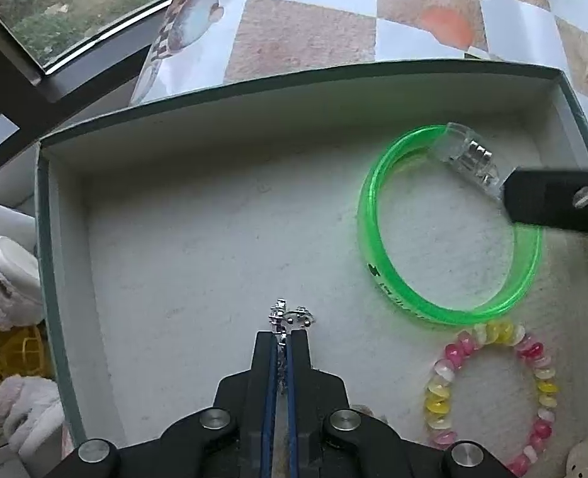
Need depth of the silver charm near (x=290, y=317) from the camera. Use inches. No need to be exact. Reply in plain English.
Depth: 5 inches.
Camera-to-box near (x=167, y=254) range? Use inches. No need to be exact. Reply in plain English.
It's roughly 5 inches from the lens.
Please report the distance between the lens and pixel (x=155, y=427). Use inches. No need to be exact. Reply in plain English.
Looks like 5 inches.
Is pixel (x=399, y=325) or is pixel (x=30, y=282) the farther one from the camera? Reply in plain English.
I think pixel (x=30, y=282).
